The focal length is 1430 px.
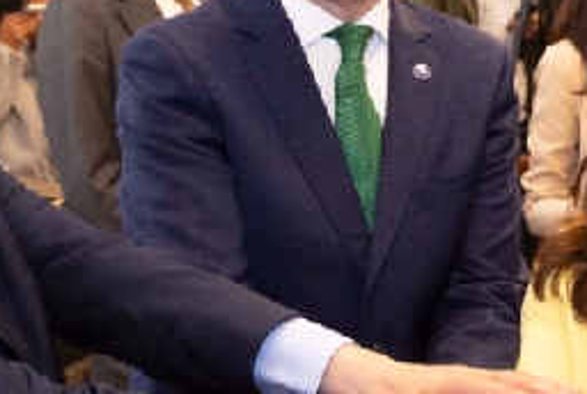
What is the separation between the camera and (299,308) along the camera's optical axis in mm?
2120

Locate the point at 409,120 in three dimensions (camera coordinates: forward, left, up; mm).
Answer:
(2119, -172, 114)

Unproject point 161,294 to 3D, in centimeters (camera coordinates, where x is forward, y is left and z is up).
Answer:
(202, 18, -14)

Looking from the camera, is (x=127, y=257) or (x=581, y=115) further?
(x=581, y=115)

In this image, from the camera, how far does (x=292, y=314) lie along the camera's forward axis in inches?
78.9

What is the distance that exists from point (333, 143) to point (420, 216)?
0.17 meters

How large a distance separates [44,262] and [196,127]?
0.95 ft

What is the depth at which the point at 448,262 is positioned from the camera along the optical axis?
215 cm

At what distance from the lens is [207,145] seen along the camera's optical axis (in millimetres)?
2113

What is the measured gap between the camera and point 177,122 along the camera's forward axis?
2.11 metres

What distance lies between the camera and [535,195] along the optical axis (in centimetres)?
351

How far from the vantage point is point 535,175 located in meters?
3.54

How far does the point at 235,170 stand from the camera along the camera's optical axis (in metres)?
2.11

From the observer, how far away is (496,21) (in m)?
6.61

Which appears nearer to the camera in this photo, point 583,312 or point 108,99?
point 583,312

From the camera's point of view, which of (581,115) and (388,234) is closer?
(388,234)

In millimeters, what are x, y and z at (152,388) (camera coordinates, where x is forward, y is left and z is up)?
(2214, 214, -293)

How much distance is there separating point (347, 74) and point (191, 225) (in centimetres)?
32

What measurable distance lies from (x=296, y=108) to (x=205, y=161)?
0.15m

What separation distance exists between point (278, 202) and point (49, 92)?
6.33ft

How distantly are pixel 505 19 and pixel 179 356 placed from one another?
4842 millimetres
